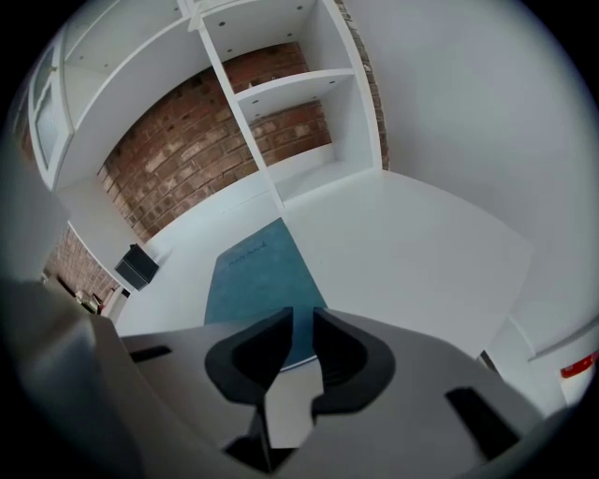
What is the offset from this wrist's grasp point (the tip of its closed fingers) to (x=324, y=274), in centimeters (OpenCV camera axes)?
(3.2, -1.1, 5.5)

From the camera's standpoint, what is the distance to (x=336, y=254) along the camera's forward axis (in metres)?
0.177

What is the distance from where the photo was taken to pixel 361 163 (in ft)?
1.194

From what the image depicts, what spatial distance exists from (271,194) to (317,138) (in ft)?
1.308

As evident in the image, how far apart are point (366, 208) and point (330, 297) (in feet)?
0.546

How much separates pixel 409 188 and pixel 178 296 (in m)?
0.504

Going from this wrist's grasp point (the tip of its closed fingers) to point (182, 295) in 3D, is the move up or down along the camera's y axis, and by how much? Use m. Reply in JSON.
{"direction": "down", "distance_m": 0.054}

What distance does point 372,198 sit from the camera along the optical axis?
0.245 m

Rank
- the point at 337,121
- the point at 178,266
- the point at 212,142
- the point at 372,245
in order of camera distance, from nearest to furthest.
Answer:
the point at 372,245, the point at 178,266, the point at 337,121, the point at 212,142

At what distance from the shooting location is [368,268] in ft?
0.483

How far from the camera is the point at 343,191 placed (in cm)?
29.8

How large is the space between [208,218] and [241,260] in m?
0.437

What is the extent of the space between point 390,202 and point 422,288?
0.162 meters

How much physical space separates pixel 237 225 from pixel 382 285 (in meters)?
0.349

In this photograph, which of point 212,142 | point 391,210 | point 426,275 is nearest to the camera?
point 426,275

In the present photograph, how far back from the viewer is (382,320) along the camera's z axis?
105mm

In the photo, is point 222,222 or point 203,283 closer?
point 203,283

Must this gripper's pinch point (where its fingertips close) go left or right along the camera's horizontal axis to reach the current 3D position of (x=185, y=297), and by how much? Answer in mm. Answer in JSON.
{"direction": "left", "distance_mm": 207}

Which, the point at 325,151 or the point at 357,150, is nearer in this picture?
the point at 357,150

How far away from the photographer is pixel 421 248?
140 mm

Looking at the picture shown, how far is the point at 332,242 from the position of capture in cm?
19.4

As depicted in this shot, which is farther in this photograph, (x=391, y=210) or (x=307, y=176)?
(x=307, y=176)

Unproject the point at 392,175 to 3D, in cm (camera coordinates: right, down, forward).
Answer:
(21.6, -15.2, 29.1)

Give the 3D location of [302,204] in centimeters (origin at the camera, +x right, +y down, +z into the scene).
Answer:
(-0.1, -7.6, 31.1)

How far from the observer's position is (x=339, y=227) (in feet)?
0.702

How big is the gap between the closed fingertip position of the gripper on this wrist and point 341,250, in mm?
100

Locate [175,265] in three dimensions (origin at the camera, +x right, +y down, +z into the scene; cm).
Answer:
(-36.7, 7.7, 32.2)
